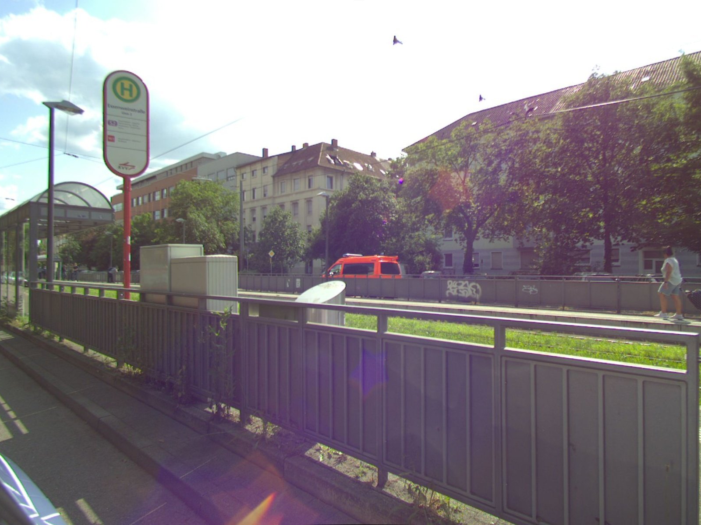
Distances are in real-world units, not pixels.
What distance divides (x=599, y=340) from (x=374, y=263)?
12.5 m

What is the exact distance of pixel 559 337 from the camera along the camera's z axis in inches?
355

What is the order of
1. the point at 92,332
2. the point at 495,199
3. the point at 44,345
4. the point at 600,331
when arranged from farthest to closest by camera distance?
the point at 495,199, the point at 600,331, the point at 44,345, the point at 92,332

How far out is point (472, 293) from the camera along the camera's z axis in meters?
14.7

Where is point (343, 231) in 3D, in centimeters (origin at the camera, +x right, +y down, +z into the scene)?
(-56, -240, 3447)

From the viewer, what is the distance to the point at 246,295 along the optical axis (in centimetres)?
325

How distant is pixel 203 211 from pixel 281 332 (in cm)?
4486

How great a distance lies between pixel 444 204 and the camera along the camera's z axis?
86.4 ft

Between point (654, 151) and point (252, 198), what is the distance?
193ft

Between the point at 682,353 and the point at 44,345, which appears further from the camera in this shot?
the point at 44,345

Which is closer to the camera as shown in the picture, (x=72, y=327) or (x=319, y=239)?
(x=72, y=327)

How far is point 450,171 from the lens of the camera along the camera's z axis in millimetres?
25964

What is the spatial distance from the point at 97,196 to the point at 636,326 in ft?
40.5

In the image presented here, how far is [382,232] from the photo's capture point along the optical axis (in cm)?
3550

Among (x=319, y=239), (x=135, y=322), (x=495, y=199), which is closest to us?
(x=135, y=322)

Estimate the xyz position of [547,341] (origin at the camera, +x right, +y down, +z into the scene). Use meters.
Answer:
(3.95, 1.54, 8.65)

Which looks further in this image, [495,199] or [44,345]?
[495,199]

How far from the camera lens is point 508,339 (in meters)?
9.02

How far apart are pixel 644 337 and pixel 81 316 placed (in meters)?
10.5

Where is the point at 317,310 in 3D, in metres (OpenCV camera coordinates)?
(-1.20, 1.74, 16.30)

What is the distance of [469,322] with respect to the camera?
39.2 ft

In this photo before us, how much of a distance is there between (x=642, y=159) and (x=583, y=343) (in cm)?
1682

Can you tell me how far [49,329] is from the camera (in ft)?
25.8
